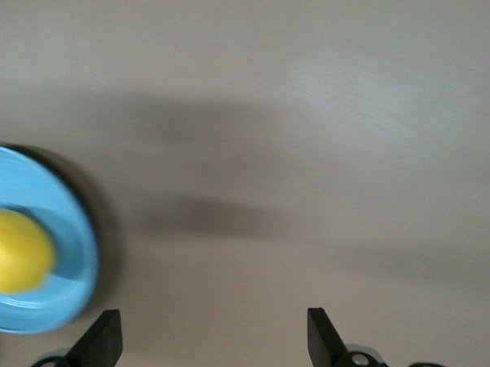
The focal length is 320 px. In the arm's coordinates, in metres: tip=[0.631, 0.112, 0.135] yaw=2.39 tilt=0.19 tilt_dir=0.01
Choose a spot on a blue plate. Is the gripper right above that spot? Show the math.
Blue plate: pixel (9, 180)
Going straight down, the gripper lands at: (244, 222)
Gap right in the image ≈ -0.235 m
Gap up in the image ≈ 0.040 m
Image right, in the arm's axes = (cos(yaw), sin(yaw)) = (cos(2.39), sin(2.39)) = (-0.731, 0.683)
Image up, in the arm's axes = (-sin(yaw), cos(yaw)) = (-0.683, -0.731)
Move = gap right × image right + gap up × image up = -0.235 × (-0.731, 0.683) + 0.040 × (-0.683, -0.731) = (0.144, -0.190) m
New position = tip + move = (0.631, 0.112) + (0.144, -0.190) = (0.775, -0.078) m
Length of the move = √(0.144² + (-0.190)²) = 0.238 m
Lined up (within 0.02 m)? 0.238 ≥ 0.02, so no
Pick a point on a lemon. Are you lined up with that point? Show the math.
Lemon: pixel (13, 249)
Going straight down, the gripper lands at: (244, 222)
Gap right in the image ≈ -0.202 m
Gap up in the image ≈ -0.014 m
Image right, in the arm's axes = (cos(yaw), sin(yaw)) = (cos(2.39), sin(2.39)) = (-0.731, 0.683)
Image up, in the arm's axes = (-sin(yaw), cos(yaw)) = (-0.683, -0.731)
Move = gap right × image right + gap up × image up = -0.202 × (-0.731, 0.683) + (-0.014) × (-0.683, -0.731) = (0.157, -0.128) m
New position = tip + move = (0.631, 0.112) + (0.157, -0.128) = (0.788, -0.016) m
Length of the move = √(0.157² + (-0.128)²) = 0.203 m
Lined up (within 0.02 m)? 0.203 ≥ 0.02, so no
